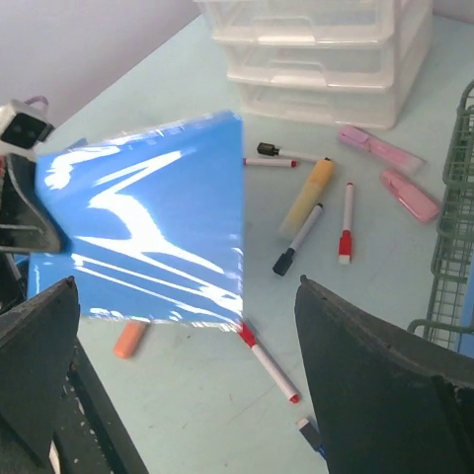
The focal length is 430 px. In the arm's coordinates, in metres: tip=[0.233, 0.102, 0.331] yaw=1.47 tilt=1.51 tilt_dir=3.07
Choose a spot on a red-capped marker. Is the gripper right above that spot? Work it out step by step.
Red-capped marker: at (293, 397)
Spot straight below the gripper: (312, 441)
Gap right in the image ≈ -0.011 m
Gap up in the image ≈ 0.039 m
Image right, in the arm's axes = (cos(yaw), sin(yaw)) = (cos(1.47), sin(1.47)) = (0.101, 0.995)
Image up, in the arm's axes = (-sin(yaw), cos(yaw)) = (-0.995, 0.101)
Move = gap right × image right + gap up × image up = -0.011 × (0.101, 0.995) + 0.039 × (-0.995, 0.101) = (-0.040, -0.007) m
New position = tip + move = (0.233, 0.102) + (-0.040, -0.007) = (0.193, 0.095) m
Distance to move = √((-0.040)² + (-0.007)²) = 0.041 m
Lined up (within 0.02 m)? 0.041 ≥ 0.02, so no
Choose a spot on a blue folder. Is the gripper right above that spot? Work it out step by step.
Blue folder: at (139, 193)
Spot straight below the gripper: (312, 441)
Gap right in the image ≈ -0.089 m
Gap up in the image ≈ 0.166 m
Image right, in the arm's axes = (cos(yaw), sin(yaw)) = (cos(1.47), sin(1.47)) = (0.101, 0.995)
Image up, in the arm's axes = (-sin(yaw), cos(yaw)) = (-0.995, 0.101)
Move = gap right × image right + gap up × image up = -0.089 × (0.101, 0.995) + 0.166 × (-0.995, 0.101) = (-0.174, -0.072) m
New position = tip + move = (0.233, 0.102) + (-0.174, -0.072) = (0.059, 0.030) m
Distance to move = √((-0.174)² + (-0.072)²) = 0.188 m
Lined up (within 0.02 m)? 0.188 ≥ 0.02, so no
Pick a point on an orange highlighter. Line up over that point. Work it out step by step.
Orange highlighter: at (121, 353)
Spot straight below the gripper: (312, 441)
Gap right in the image ≈ -0.204 m
Gap up in the image ≈ 0.107 m
Image right, in the arm's axes = (cos(yaw), sin(yaw)) = (cos(1.47), sin(1.47)) = (0.101, 0.995)
Image up, in the arm's axes = (-sin(yaw), cos(yaw)) = (-0.995, 0.101)
Move = gap right × image right + gap up × image up = -0.204 × (0.101, 0.995) + 0.107 × (-0.995, 0.101) = (-0.127, -0.192) m
New position = tip + move = (0.233, 0.102) + (-0.127, -0.192) = (0.106, -0.090) m
Distance to move = √((-0.127)² + (-0.192)²) = 0.230 m
Lined up before moving (within 0.02 m)? 0.230 ≥ 0.02, so no
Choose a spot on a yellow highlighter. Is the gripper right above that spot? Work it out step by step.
Yellow highlighter: at (308, 197)
Spot straight below the gripper: (312, 441)
Gap right in the image ≈ 0.041 m
Gap up in the image ≈ 0.271 m
Image right, in the arm's axes = (cos(yaw), sin(yaw)) = (cos(1.47), sin(1.47)) = (0.101, 0.995)
Image up, in the arm's axes = (-sin(yaw), cos(yaw)) = (-0.995, 0.101)
Move = gap right × image right + gap up × image up = 0.041 × (0.101, 0.995) + 0.271 × (-0.995, 0.101) = (-0.266, 0.068) m
New position = tip + move = (0.233, 0.102) + (-0.266, 0.068) = (-0.033, 0.170) m
Distance to move = √((-0.266)² + 0.068²) = 0.275 m
Lined up (within 0.02 m)? 0.275 ≥ 0.02, so no
